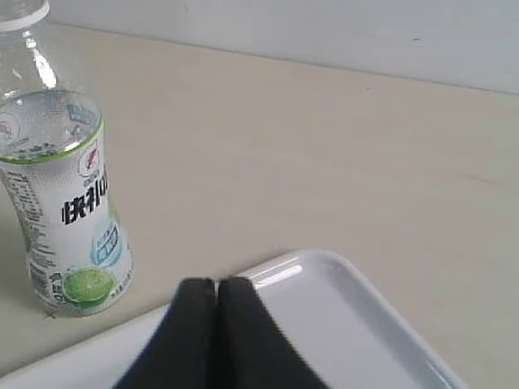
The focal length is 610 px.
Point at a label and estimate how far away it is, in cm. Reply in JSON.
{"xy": [75, 236], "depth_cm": 37.6}
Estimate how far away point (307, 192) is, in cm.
49.2
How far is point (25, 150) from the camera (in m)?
0.33
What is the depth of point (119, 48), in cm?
70.3
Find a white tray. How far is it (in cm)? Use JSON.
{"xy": [346, 332], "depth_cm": 38.8}
